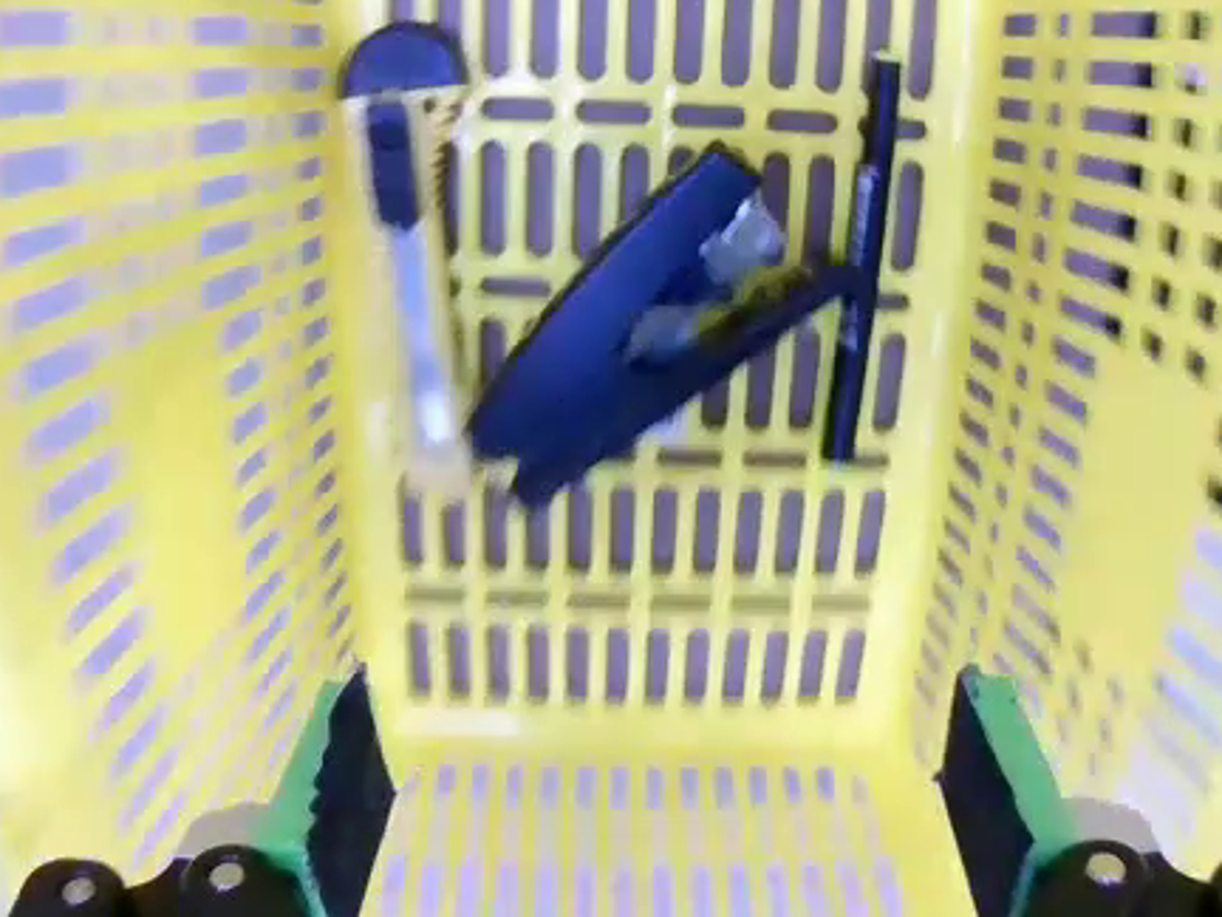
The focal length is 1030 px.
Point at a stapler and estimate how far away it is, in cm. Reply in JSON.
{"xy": [683, 298], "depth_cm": 29.6}
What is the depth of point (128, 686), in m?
0.184
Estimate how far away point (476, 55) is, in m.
0.283
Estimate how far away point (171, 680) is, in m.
0.202
